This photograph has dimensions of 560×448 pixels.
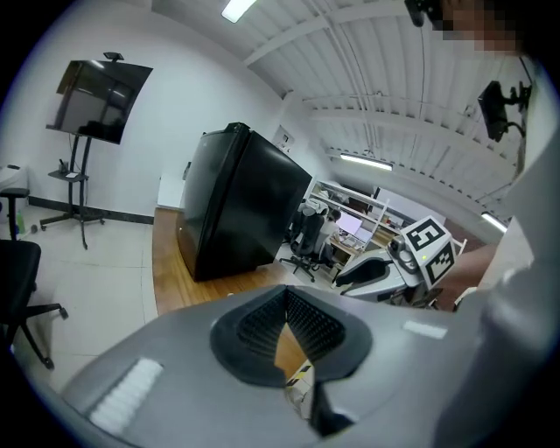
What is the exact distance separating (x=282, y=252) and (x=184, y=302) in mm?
2424

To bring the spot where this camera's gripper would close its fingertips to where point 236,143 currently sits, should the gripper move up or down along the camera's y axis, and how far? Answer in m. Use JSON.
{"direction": "up", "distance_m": 0.241}

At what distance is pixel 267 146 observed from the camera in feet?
1.107

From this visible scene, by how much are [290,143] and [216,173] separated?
247.2 cm

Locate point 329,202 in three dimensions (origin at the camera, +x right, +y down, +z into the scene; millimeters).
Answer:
(1333, -522, 3547)

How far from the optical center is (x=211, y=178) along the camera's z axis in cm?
31.6

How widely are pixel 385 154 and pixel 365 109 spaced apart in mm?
1357

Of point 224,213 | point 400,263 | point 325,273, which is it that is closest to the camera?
point 400,263

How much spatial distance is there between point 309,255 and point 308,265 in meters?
0.565

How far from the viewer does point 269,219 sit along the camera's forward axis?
0.479 meters

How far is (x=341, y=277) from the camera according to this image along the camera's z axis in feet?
0.730

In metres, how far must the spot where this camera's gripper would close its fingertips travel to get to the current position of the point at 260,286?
0.450

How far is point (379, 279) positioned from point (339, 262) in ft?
9.883

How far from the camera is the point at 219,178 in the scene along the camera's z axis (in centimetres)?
29.8

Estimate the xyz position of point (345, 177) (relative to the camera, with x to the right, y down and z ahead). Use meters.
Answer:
(2.189, -1.522, 4.177)

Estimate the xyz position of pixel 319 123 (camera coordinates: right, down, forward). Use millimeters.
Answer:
(877, -2246, 2575)

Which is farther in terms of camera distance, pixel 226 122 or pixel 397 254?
pixel 226 122

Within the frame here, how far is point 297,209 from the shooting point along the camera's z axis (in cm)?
58.5

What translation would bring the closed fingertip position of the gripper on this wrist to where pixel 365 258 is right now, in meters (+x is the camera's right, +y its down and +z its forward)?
(0.152, 0.018, 0.113)

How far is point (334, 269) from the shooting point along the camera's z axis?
2.495 metres

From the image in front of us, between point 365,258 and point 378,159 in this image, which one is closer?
point 365,258

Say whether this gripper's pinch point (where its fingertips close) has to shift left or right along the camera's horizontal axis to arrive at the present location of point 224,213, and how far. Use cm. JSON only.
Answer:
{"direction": "left", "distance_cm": 16.4}

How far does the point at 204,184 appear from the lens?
34.3 cm

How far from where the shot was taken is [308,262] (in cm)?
238.1

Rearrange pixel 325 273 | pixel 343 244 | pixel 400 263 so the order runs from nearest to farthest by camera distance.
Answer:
1. pixel 400 263
2. pixel 343 244
3. pixel 325 273

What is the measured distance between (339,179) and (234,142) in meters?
5.103

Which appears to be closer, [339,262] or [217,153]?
[217,153]
